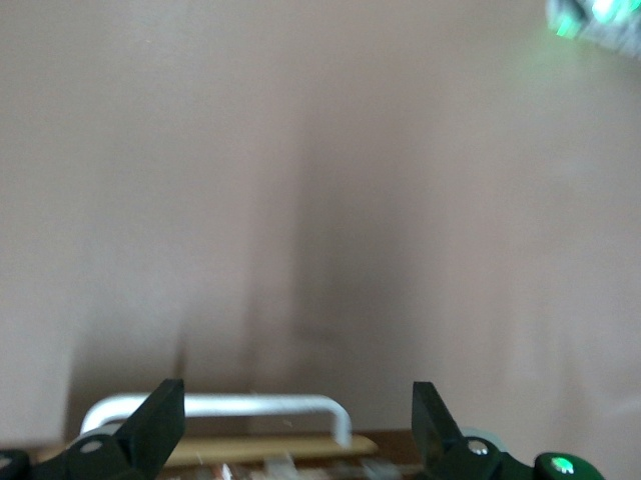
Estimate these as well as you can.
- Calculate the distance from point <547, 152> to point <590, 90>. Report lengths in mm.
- roughly 127 millimeters
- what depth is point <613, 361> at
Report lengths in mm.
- roughly 513 millimeters
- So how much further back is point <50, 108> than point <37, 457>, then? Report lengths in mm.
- roughly 55 millimeters
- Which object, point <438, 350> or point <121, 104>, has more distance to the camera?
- point <438, 350>
